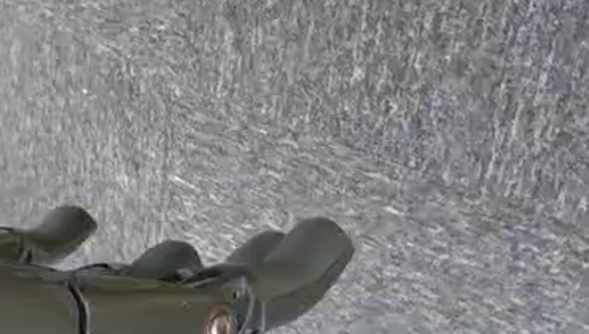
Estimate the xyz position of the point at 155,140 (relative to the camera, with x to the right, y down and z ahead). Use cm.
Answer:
(-16.5, -3.1, 80.0)

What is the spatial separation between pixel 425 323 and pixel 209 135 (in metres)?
0.288

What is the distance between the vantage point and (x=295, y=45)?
663 mm

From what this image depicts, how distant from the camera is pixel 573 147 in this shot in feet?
1.858

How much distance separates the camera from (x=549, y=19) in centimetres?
54.7

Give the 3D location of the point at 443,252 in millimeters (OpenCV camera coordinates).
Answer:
(127, 75, 650)

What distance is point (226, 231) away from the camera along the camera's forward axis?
2.571 ft

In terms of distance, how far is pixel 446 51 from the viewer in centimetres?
59.3

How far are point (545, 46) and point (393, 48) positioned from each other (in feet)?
0.387

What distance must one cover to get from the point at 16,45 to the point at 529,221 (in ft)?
2.186

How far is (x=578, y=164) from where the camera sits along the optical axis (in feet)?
1.865

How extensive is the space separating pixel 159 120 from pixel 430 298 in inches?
13.68

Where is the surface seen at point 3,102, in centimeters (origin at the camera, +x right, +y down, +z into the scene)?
(-42.0, -9.4, 94.1)

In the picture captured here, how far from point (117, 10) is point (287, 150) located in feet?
0.866

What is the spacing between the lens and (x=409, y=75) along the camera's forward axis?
615 mm

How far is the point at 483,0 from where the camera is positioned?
22.30 inches

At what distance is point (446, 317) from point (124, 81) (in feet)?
1.413

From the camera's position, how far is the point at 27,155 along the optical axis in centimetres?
94.6
